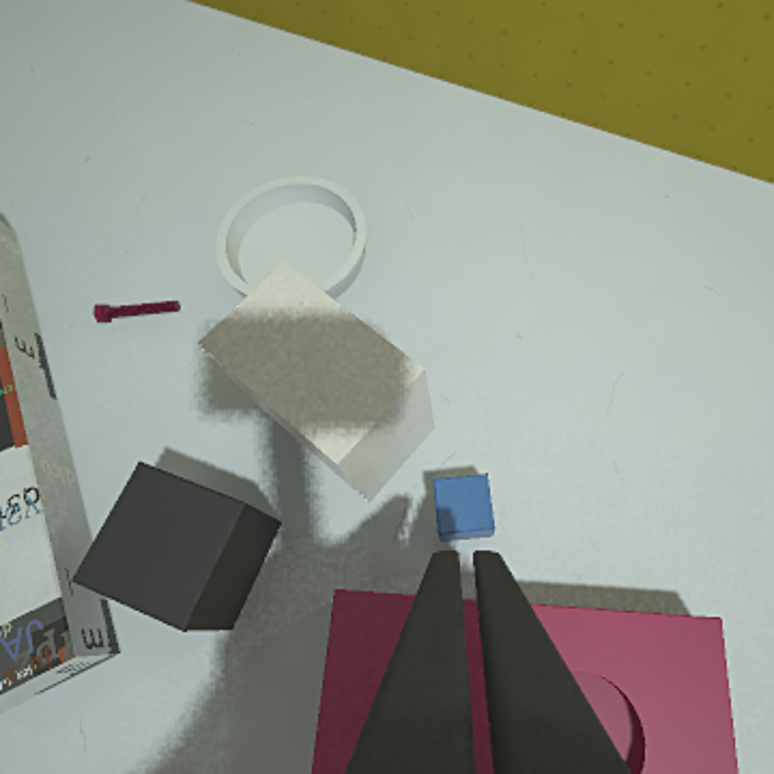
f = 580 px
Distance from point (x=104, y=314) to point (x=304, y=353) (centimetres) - 12.2 cm
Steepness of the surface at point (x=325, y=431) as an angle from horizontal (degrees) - 1 degree
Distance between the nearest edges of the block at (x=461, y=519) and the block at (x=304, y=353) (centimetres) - 1.6 cm
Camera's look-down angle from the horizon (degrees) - 66 degrees
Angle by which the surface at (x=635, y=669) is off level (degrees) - 0 degrees
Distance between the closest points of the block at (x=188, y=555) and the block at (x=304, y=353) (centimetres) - 2.5 cm
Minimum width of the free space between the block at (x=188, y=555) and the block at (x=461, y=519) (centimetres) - 5.6 cm
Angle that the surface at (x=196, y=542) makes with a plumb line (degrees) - 90 degrees
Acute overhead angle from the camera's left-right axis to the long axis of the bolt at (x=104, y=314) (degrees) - 3 degrees
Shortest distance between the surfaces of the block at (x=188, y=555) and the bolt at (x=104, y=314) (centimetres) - 7.6 cm
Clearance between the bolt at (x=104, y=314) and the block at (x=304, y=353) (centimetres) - 5.6 cm
